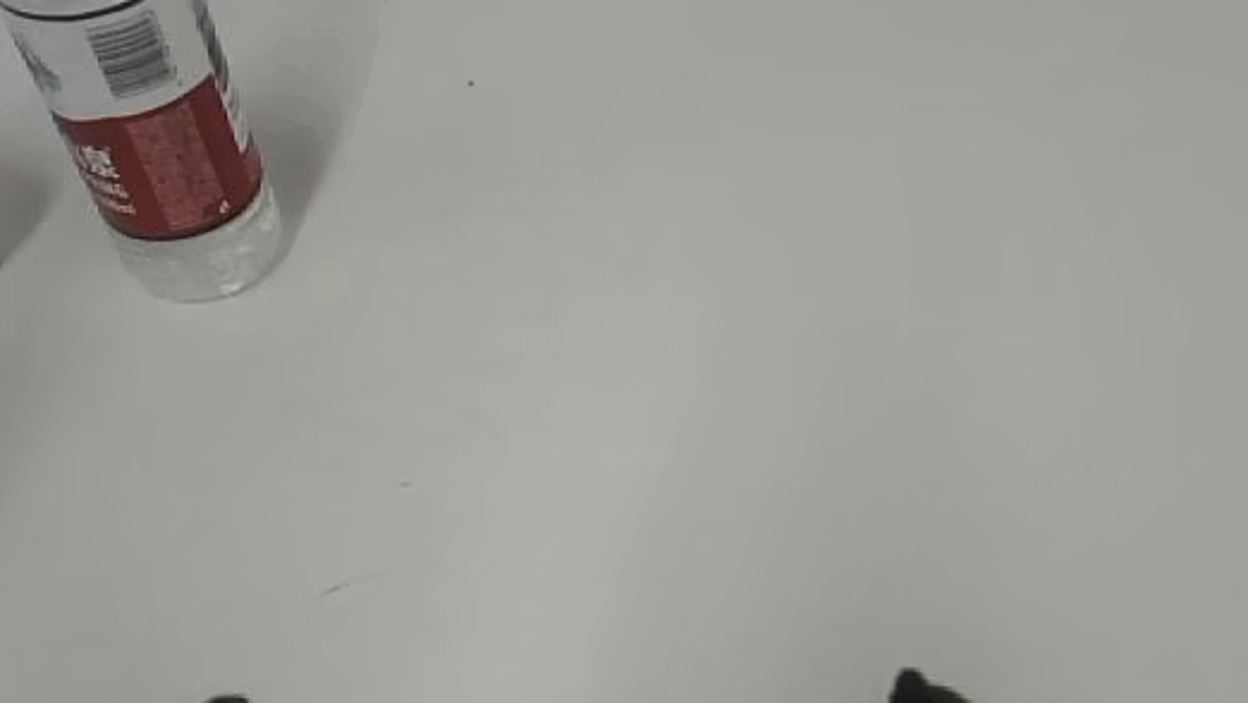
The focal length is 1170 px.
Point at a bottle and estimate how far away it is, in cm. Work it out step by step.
Position in the image: (151, 137)
Edges: (72, 163), (236, 90)
Span in pixels = √((236 − 72)² + (163 − 90)²) = 180 px
Physical span ≈ 6.1 cm
Distance = focal length × physical span ÷ span in pixels = 1170 × 6.1 ÷ 180 = 39.6 cm
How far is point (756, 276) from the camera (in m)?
0.46
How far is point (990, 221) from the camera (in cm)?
46.8
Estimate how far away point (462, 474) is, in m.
0.41
